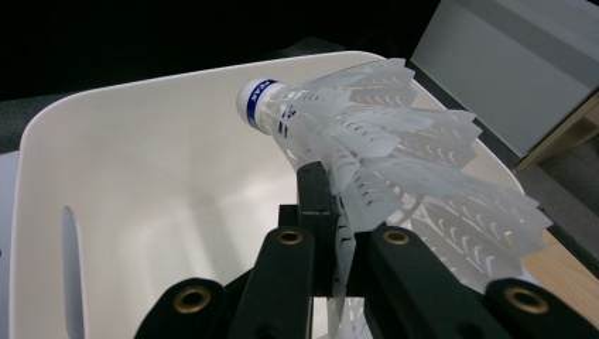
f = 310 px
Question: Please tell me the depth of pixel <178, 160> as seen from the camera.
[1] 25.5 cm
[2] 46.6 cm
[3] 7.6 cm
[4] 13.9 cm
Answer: [1] 25.5 cm

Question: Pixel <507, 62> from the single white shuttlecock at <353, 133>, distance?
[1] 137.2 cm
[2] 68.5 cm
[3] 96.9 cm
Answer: [1] 137.2 cm

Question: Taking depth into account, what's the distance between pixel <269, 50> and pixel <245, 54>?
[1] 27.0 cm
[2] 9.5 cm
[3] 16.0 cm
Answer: [2] 9.5 cm

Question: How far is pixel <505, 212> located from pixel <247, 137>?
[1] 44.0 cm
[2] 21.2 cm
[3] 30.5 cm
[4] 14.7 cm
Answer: [2] 21.2 cm

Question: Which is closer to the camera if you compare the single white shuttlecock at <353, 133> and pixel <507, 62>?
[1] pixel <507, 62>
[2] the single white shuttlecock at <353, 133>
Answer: [2] the single white shuttlecock at <353, 133>

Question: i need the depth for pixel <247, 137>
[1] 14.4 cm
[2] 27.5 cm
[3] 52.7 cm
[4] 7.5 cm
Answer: [2] 27.5 cm

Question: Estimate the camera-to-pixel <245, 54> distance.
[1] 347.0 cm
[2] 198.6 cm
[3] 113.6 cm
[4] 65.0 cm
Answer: [3] 113.6 cm

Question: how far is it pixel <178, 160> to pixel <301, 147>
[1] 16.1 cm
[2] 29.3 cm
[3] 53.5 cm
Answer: [1] 16.1 cm

